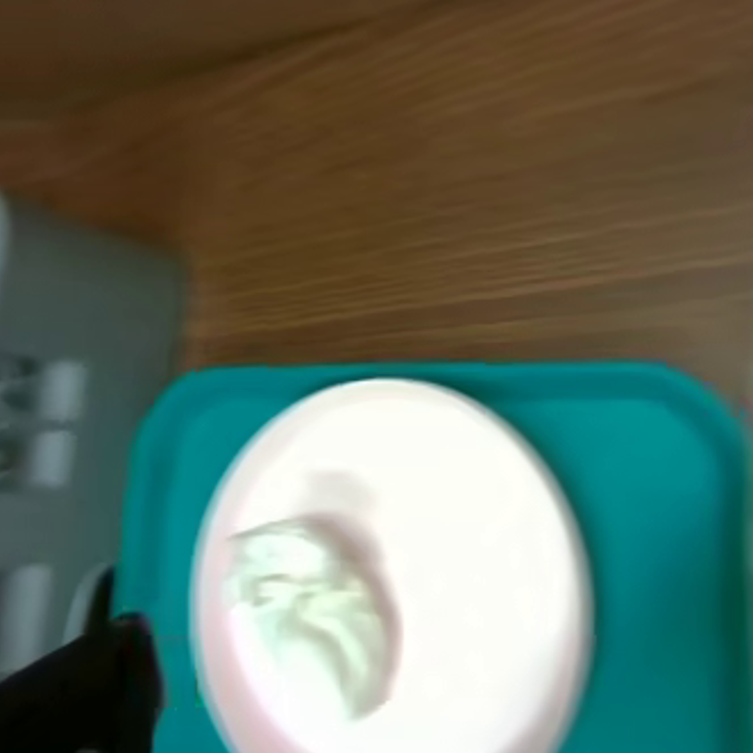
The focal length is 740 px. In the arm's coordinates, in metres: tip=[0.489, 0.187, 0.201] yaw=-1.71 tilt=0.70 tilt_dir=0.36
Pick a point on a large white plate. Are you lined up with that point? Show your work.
Large white plate: pixel (386, 457)
Where the gripper would land if lowered vertically: (680, 564)
Error right in the image: about -0.125 m
Error up in the image: about 0.044 m
Image right, in the arm's axes = (cos(yaw), sin(yaw)) = (cos(-1.71), sin(-1.71)) = (-0.139, -0.990)
Image up, in the arm's axes = (-sin(yaw), cos(yaw)) = (0.990, -0.139)
Move = error right * image right + error up * image up = -0.125 * (-0.139, -0.990) + 0.044 * (0.990, -0.139) = (0.061, 0.118) m
New position = tip + move = (0.489, 0.187) + (0.061, 0.118) = (0.550, 0.305) m
Distance to move = sqrt(0.061^2 + 0.118^2) = 0.133 m
Lined up (within 0.02 m)? 0.133 >= 0.02, so no
